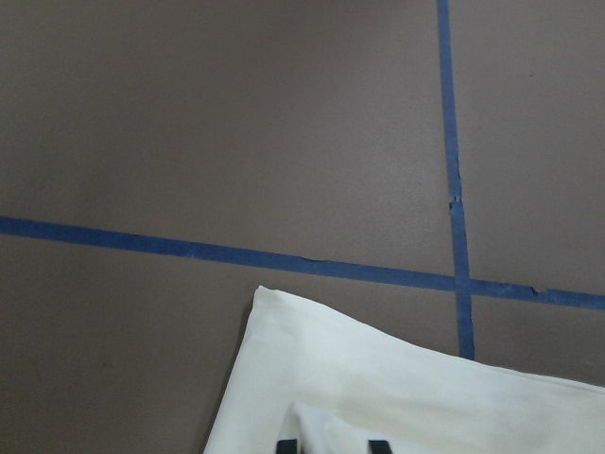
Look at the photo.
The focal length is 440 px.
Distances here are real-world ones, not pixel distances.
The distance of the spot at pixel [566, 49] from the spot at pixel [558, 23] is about 31 millimeters.
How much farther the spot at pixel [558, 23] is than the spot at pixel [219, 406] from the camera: 163 millimeters.
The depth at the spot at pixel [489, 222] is 295 millimeters.
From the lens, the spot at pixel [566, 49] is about 376 millimeters away.
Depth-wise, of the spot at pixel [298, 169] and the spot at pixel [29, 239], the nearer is the spot at pixel [29, 239].
